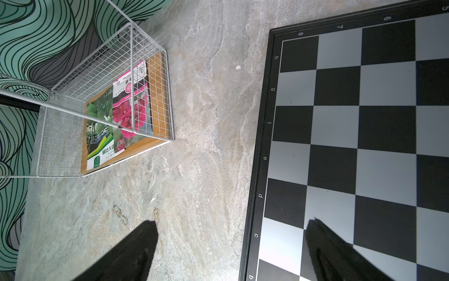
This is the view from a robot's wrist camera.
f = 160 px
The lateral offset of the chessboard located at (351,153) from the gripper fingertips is 5in right.
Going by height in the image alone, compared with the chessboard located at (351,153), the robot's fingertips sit lower.
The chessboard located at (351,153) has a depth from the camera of 6in.
